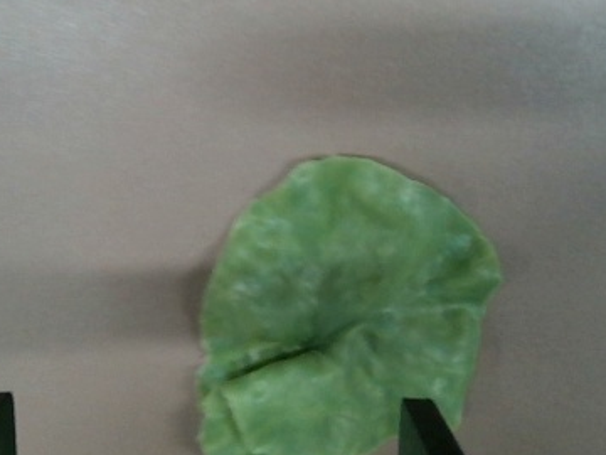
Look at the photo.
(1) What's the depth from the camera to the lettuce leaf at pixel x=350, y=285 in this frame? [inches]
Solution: The estimated depth of the lettuce leaf at pixel x=350, y=285 from the camera is 9.4 inches.
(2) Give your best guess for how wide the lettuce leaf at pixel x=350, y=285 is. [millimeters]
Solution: The lettuce leaf at pixel x=350, y=285 measures 120 millimeters across.
